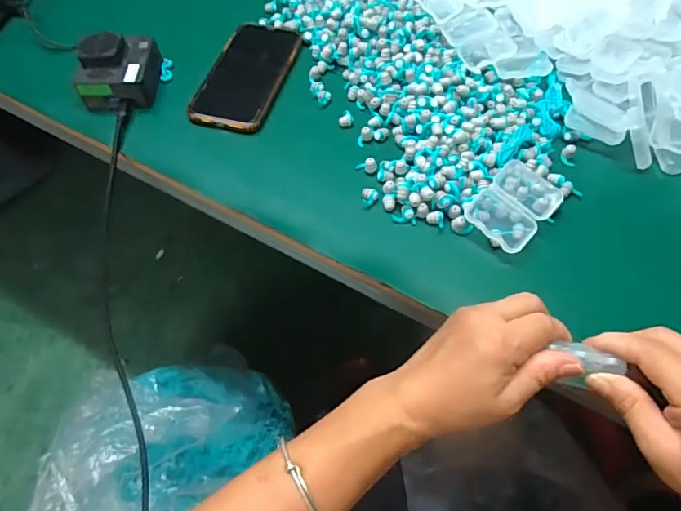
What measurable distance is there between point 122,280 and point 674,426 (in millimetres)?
1068

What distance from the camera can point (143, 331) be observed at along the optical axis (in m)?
1.109

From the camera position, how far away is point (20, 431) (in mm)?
1048

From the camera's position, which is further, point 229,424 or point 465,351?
point 229,424

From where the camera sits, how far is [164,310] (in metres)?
1.146

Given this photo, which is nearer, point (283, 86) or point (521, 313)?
point (521, 313)

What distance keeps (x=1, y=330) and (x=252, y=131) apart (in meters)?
1.002

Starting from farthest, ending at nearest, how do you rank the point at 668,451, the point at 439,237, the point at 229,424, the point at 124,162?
1. the point at 229,424
2. the point at 124,162
3. the point at 439,237
4. the point at 668,451

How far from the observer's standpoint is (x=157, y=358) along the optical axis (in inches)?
44.08

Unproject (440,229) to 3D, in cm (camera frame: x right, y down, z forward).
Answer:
(8.8, -2.3, 41.7)

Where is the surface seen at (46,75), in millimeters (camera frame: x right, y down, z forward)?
(-351, -214, 566)

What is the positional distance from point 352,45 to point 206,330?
0.857 m

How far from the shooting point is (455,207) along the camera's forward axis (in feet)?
1.359

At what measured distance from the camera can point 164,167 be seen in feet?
1.507

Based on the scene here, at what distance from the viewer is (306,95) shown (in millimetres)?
500

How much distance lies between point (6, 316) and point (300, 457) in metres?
1.233

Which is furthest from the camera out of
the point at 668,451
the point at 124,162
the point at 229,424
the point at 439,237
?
the point at 229,424

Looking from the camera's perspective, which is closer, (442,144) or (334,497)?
(334,497)

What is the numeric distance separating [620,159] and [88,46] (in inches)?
21.15

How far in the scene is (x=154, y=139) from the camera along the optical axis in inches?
18.62

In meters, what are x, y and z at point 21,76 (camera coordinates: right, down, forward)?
(-0.374, -0.210, 0.557)

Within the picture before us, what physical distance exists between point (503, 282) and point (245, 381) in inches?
23.27

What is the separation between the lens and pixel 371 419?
300mm
